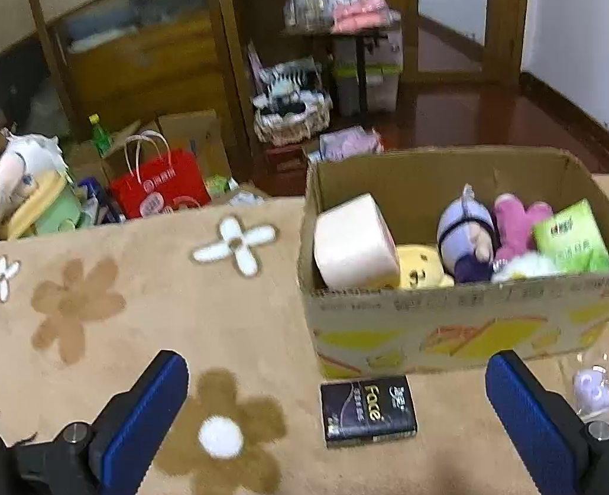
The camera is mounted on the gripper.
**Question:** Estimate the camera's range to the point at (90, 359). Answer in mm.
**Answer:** 313 millimeters

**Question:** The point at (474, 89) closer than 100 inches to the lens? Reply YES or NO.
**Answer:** YES

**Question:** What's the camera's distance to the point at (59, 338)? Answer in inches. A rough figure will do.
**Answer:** 13 inches

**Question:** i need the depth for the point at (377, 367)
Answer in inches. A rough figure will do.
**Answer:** 10 inches

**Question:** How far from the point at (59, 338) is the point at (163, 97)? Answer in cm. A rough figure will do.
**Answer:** 118 centimeters

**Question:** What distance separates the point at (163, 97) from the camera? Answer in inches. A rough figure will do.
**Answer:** 50 inches

